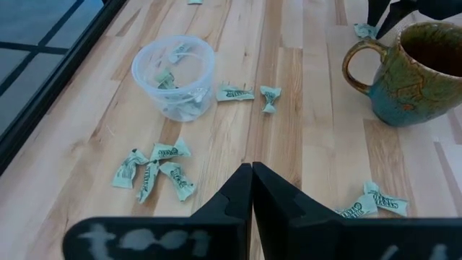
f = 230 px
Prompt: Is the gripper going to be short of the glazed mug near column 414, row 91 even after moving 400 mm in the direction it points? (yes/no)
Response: No.

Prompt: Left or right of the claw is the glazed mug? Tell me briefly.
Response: Right, no doubt.

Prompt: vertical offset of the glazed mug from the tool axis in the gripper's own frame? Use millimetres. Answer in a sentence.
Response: You need 10 mm up.

